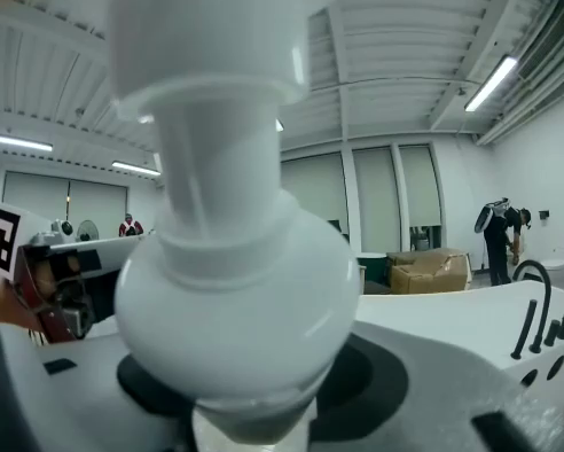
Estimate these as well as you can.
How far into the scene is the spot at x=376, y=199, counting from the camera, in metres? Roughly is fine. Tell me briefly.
The spot at x=376, y=199 appears at a camera distance of 3.2 m.
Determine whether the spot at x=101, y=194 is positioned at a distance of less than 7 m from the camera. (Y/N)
Y
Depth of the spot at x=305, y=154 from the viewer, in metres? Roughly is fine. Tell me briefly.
Measured from the camera, the spot at x=305, y=154 is 3.6 m away.
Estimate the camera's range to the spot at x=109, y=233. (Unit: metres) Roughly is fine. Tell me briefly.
The distance from the camera to the spot at x=109, y=233 is 3.6 m.
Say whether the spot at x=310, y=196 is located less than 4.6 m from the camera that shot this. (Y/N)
Y
